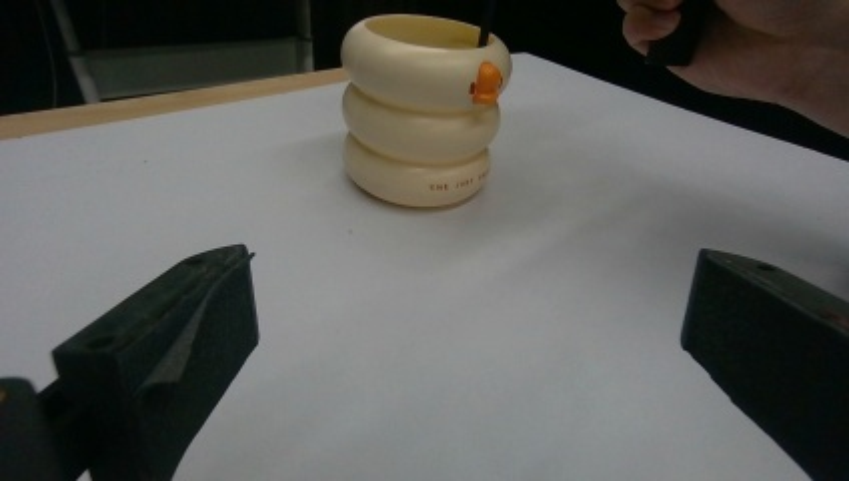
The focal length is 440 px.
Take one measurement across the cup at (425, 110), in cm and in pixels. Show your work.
True span ≈ 9.4 cm
Edge pixels: (343, 110), (497, 110)
Span in pixels = 497 - 343 = 154 px
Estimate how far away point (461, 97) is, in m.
0.24
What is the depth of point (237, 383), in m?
0.17
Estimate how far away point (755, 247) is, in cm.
29.7
